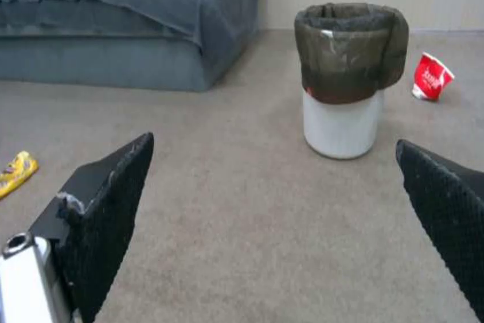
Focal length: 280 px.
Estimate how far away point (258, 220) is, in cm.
60.2
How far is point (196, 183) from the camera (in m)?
0.709
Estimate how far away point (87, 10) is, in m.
1.104
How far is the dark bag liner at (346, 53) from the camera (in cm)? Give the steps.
Actual size ≈ 24.0 cm
Edges: (299, 53), (406, 53)
Size in pixels = 406 - 299 = 107 px
Depth = focal length · actual size / size in pixels = 280 · 24.0 / 107 = 62.8 cm
